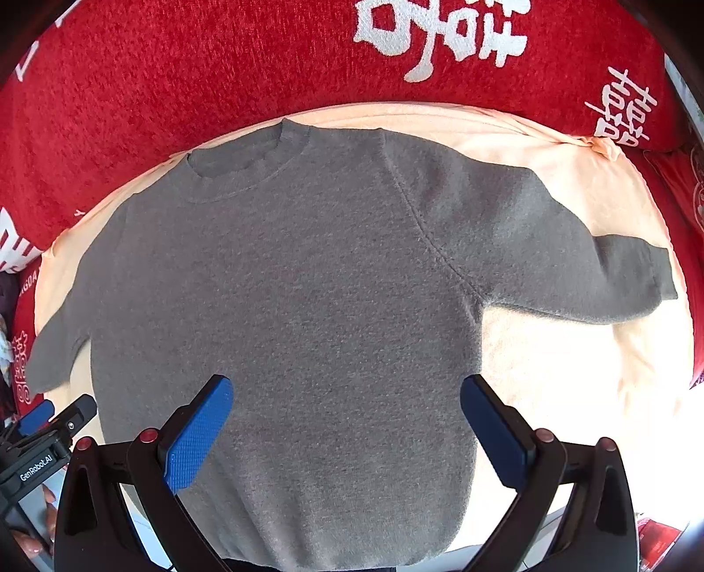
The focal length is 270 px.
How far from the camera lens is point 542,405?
19.3 cm

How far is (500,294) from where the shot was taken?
21.0 centimetres

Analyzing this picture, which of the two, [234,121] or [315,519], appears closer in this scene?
[315,519]

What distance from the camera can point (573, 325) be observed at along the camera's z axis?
19.9 cm

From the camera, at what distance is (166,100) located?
190mm

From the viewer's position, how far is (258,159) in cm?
26.4

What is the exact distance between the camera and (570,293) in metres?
0.20

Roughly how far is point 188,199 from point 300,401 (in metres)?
0.25

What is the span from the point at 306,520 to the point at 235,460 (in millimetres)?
77

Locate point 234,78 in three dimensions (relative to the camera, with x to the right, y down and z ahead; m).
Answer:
(-0.116, -0.225, 0.193)

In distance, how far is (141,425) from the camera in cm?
21.7

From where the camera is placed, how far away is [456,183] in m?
0.23

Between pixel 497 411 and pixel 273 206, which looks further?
pixel 273 206

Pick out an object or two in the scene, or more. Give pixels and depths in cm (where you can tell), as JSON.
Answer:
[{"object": "peach cloth", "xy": [550, 374], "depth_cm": 19.7}, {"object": "red plush blanket", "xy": [220, 75]}, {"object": "small grey knitted sweater", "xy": [308, 308], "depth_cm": 21.9}]

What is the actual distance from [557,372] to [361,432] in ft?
0.63

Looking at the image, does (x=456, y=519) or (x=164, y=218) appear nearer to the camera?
(x=456, y=519)

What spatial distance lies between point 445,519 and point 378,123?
39.9 cm

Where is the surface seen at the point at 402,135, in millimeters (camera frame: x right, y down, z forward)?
(59, -175, 252)
